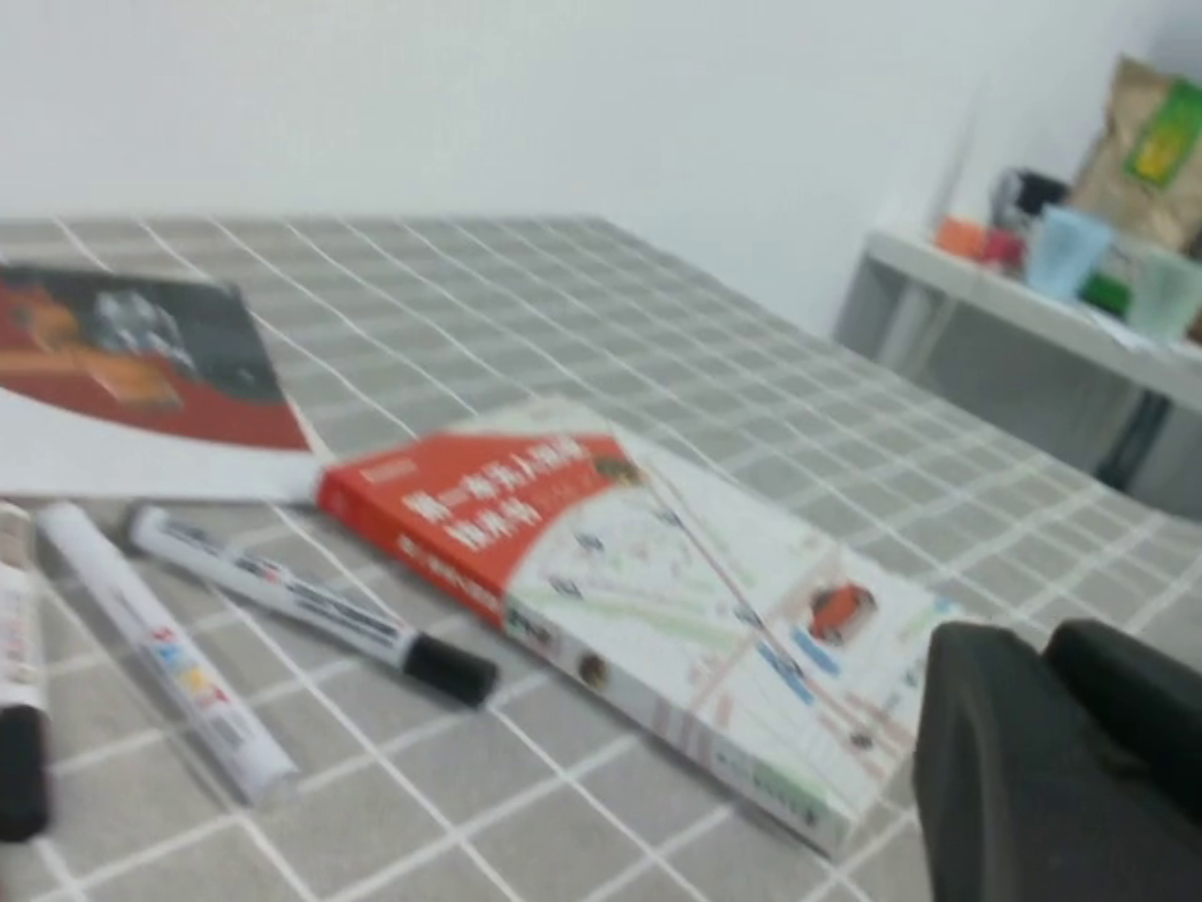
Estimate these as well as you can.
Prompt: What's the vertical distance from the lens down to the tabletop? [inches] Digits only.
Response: 10.1

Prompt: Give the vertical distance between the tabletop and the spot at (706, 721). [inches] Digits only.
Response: 0.6

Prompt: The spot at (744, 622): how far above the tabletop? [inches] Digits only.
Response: 0.6

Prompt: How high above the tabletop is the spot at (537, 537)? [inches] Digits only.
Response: 0.7

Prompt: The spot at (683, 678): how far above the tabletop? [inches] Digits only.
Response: 0.6

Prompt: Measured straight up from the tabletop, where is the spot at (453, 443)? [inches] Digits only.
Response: 0.6

